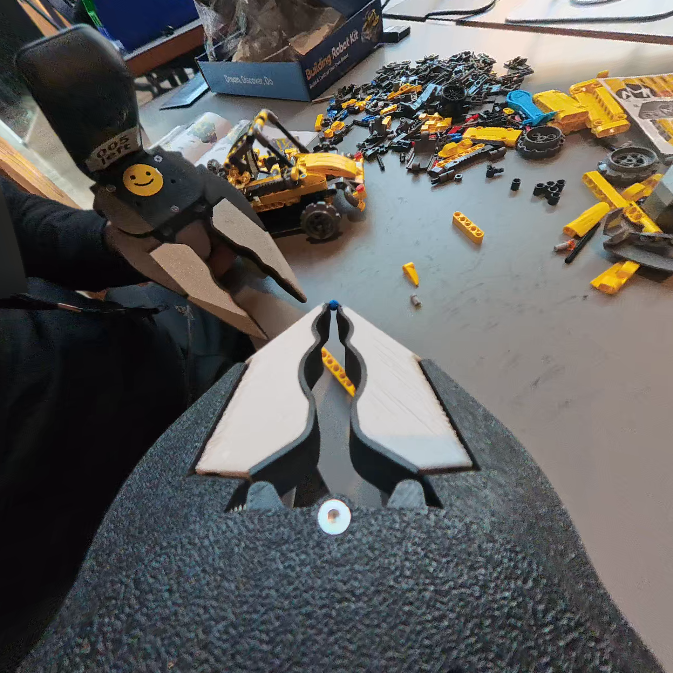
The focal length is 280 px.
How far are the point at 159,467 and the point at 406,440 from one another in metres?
0.058

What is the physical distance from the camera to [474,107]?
359 millimetres

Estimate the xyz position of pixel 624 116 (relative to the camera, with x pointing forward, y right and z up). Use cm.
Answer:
(25.9, 26.5, 20.2)

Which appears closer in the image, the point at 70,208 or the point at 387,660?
the point at 387,660

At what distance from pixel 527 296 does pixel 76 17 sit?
1.286m

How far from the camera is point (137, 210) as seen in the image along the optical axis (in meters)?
0.202

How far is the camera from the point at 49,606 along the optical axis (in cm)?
20.8

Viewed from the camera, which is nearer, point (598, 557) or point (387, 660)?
point (387, 660)

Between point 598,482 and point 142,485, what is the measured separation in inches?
8.08

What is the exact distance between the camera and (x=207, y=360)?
1.040ft

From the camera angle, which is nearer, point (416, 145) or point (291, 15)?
point (416, 145)

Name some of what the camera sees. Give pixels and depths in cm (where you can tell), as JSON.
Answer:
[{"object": "small blue pin", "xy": [332, 304]}, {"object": "blue box", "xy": [291, 68], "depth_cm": 46.1}, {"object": "partly built yellow vehicle", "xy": [291, 175], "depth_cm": 25.8}, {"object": "grey table", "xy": [473, 364], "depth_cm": 19.6}]

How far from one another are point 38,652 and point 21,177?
4.056 ft

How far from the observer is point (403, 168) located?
0.330 m

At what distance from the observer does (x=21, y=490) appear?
19.2 centimetres

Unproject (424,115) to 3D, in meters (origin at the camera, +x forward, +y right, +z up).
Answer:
(0.364, 0.114, 0.285)

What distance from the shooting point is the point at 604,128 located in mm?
258

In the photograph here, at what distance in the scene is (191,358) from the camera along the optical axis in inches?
12.80
